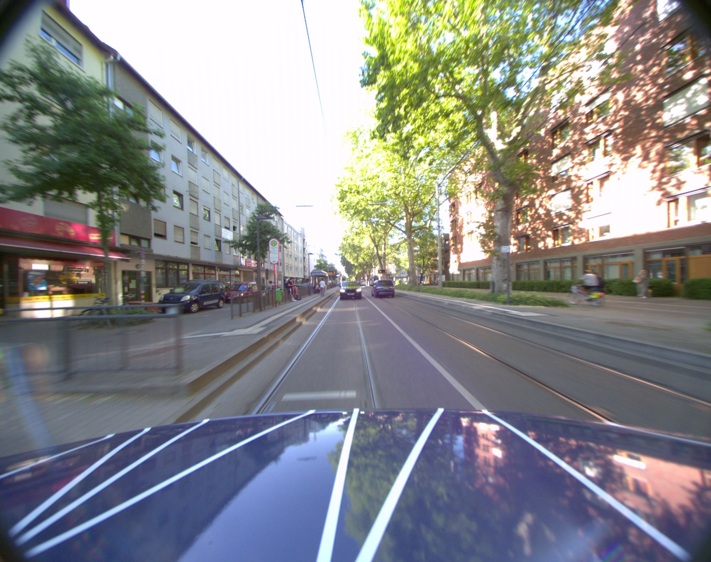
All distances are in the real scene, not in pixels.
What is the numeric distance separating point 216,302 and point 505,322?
1599cm

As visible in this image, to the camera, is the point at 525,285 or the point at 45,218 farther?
the point at 525,285

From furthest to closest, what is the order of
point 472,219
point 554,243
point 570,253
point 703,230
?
point 472,219
point 554,243
point 570,253
point 703,230

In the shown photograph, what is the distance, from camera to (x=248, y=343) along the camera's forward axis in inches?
232

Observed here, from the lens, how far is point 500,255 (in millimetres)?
13293

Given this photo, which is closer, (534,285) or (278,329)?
(278,329)

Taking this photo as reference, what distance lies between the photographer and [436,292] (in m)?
22.3

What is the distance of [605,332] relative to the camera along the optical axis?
234 inches

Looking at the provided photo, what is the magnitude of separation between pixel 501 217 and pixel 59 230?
2120cm

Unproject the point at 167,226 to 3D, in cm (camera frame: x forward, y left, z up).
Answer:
(1882, 1427, 428)

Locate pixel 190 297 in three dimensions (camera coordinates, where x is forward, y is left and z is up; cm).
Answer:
(1369, 914, -77)

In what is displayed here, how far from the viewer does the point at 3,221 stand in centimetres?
932

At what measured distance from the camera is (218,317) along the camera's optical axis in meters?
13.2

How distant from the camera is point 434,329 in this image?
8.69 meters

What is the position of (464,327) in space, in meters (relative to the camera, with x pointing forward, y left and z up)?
(8.93, -3.86, -1.55)

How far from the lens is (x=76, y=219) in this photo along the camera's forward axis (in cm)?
1262

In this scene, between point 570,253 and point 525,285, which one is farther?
point 525,285

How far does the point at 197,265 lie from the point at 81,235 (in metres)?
10.5

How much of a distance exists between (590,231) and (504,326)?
1941 cm

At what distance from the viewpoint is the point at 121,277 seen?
15.0 m

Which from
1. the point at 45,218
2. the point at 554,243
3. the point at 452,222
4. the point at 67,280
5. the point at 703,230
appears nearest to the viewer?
the point at 45,218

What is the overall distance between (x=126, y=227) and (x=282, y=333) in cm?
1506

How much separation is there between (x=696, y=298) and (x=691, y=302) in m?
0.46
